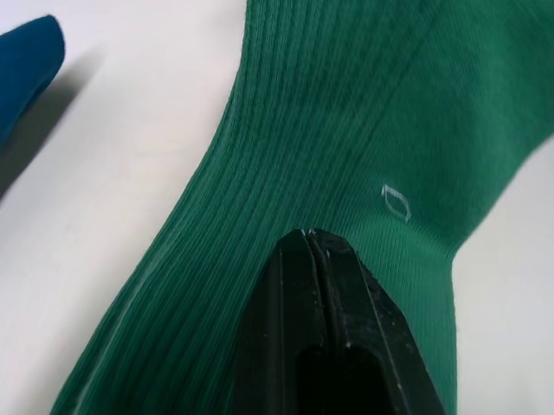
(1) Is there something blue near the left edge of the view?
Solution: Yes, at the upper left.
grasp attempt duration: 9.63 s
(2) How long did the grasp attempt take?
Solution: The grasp attempt took 9.63 s.
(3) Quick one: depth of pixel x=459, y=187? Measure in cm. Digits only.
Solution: 11.1
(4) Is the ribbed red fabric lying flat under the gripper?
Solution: The ribbed fabric is green, not red.
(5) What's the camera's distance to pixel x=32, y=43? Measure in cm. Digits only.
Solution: 11.6
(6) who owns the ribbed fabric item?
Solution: Can't tell from the photo.
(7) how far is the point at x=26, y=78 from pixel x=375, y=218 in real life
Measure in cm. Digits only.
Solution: 12.4
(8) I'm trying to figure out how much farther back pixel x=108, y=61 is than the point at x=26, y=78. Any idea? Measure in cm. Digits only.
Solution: 4.0
